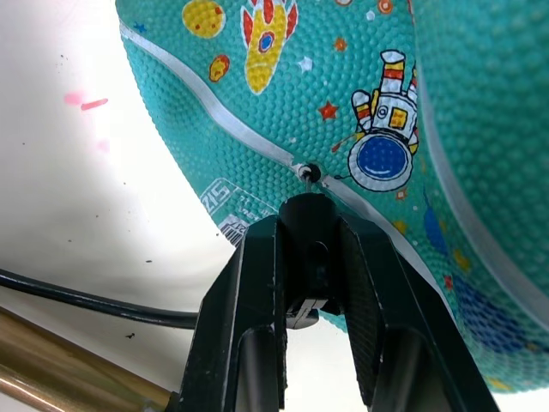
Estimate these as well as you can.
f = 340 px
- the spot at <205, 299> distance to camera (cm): 6.8
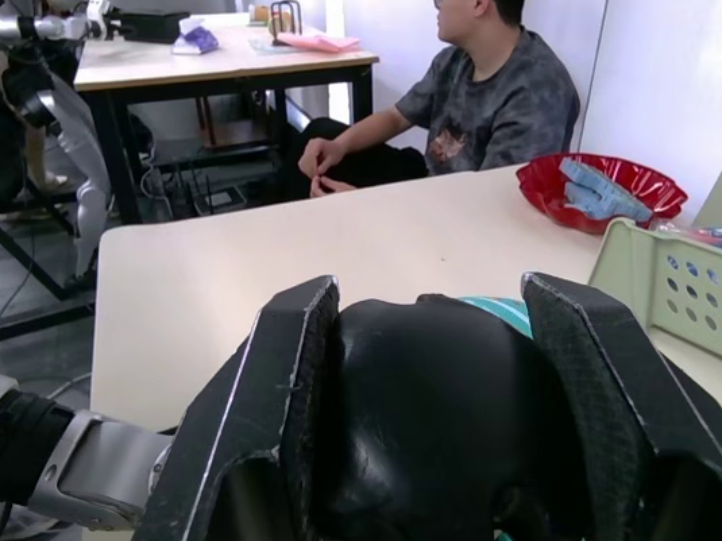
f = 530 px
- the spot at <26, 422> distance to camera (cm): 31.6
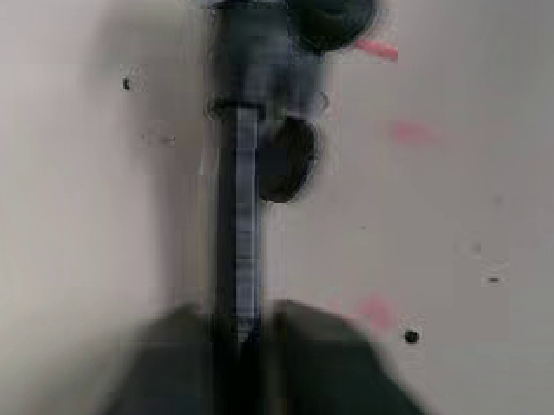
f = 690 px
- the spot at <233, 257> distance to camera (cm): 9.4
